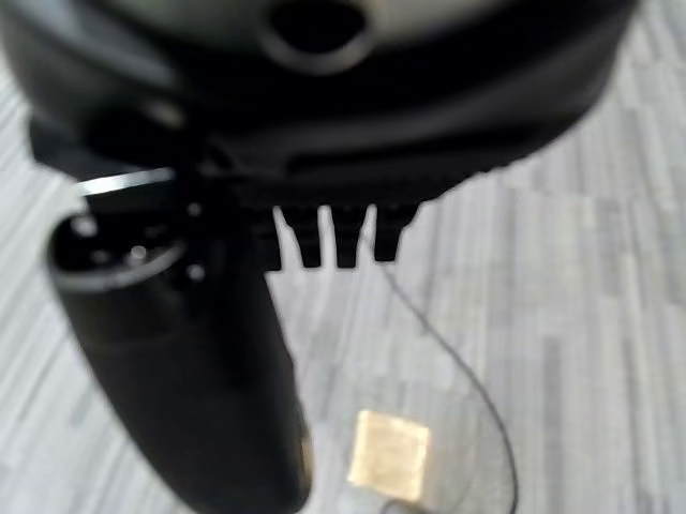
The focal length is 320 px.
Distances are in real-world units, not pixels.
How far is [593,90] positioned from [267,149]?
0.06 metres

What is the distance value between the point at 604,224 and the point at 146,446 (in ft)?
3.06

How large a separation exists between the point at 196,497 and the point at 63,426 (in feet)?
2.84

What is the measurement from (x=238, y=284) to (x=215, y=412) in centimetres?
3.3

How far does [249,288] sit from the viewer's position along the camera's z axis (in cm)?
7.5

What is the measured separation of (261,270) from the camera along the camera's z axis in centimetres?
7.9

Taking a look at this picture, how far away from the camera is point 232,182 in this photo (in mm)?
64

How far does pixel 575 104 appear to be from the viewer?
5.8cm

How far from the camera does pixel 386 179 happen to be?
71 mm

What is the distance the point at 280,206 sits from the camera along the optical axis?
7.8 centimetres

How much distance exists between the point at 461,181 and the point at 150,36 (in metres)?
0.06

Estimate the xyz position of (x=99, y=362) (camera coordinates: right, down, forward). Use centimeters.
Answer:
(-5.0, 2.0, 6.8)

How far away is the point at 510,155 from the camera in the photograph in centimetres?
6.5

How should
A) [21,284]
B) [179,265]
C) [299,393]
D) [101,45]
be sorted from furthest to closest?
[21,284]
[299,393]
[179,265]
[101,45]

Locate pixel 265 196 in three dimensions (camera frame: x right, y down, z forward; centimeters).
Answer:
(-1.7, -1.6, 7.2)

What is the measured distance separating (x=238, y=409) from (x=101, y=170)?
0.06 metres

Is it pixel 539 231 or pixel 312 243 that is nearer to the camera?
pixel 312 243

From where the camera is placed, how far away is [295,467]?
105 mm

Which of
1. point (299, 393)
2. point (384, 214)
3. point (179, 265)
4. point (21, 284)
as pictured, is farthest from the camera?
point (21, 284)

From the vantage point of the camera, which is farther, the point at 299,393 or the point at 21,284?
the point at 21,284

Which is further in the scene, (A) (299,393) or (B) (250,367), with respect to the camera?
(A) (299,393)

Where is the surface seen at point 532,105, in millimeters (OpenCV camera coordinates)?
(33, -29, 57)

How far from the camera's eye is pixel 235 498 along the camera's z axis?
97 millimetres
